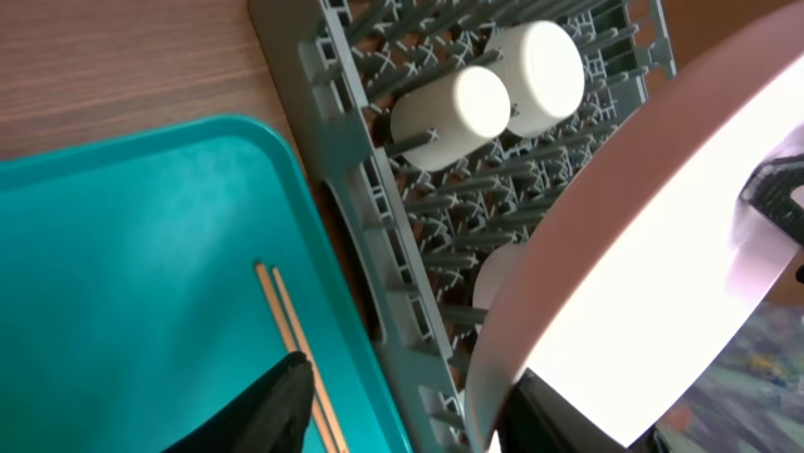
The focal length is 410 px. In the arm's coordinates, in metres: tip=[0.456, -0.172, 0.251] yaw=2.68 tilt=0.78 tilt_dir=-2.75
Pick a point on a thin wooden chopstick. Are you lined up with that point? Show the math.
Thin wooden chopstick: at (266, 283)
Where the gripper would land, going straight down: (217, 299)
Offset right in the image ≈ 0.034 m
Offset up in the image ≈ 0.012 m
Image right, in the arm's axes = (cos(yaw), sin(yaw)) = (cos(2.68), sin(2.68)) = (-0.895, 0.445)
Image up, in the arm's axes = (-sin(yaw), cos(yaw)) = (-0.445, -0.895)
Move = offset right × image right + offset up × image up = 0.034 × (-0.895, 0.445) + 0.012 × (-0.445, -0.895) = (-0.036, 0.004) m
New position = tip + move = (0.456, -0.172) + (-0.036, 0.004) = (0.420, -0.168) m
Distance to move = √((-0.036)² + 0.004²) = 0.036 m
Lined up (within 0.02 m)? 0.036 ≥ 0.02, so no
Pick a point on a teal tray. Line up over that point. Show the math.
Teal tray: at (146, 214)
Where the gripper would land, going straight down: (217, 299)
Offset right in the image ≈ -0.050 m
Offset up in the image ≈ 0.060 m
Image right, in the arm's axes = (cos(yaw), sin(yaw)) = (cos(2.68), sin(2.68)) = (-0.895, 0.445)
Image up, in the arm's axes = (-sin(yaw), cos(yaw)) = (-0.445, -0.895)
Move = offset right × image right + offset up × image up = -0.050 × (-0.895, 0.445) + 0.060 × (-0.445, -0.895) = (0.018, -0.076) m
New position = tip + move = (0.456, -0.172) + (0.018, -0.076) = (0.474, -0.248) m
Distance to move = √(0.018² + (-0.076)²) = 0.078 m
Lined up to begin with (within 0.02 m)? 0.078 ≥ 0.02, so no
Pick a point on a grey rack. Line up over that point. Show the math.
Grey rack: at (525, 169)
Where the gripper would land, going straight down: (217, 299)
Offset right in the image ≈ 0.244 m
Offset up in the image ≈ 0.117 m
Image right, in the arm's axes = (cos(yaw), sin(yaw)) = (cos(2.68), sin(2.68)) = (-0.895, 0.445)
Image up, in the arm's axes = (-sin(yaw), cos(yaw)) = (-0.445, -0.895)
Move = offset right × image right + offset up × image up = 0.244 × (-0.895, 0.445) + 0.117 × (-0.445, -0.895) = (-0.270, 0.004) m
New position = tip + move = (0.456, -0.172) + (-0.270, 0.004) = (0.186, -0.168) m
Distance to move = √((-0.270)² + 0.004²) = 0.270 m
Lined up to begin with (within 0.02 m)? 0.270 ≥ 0.02, so no
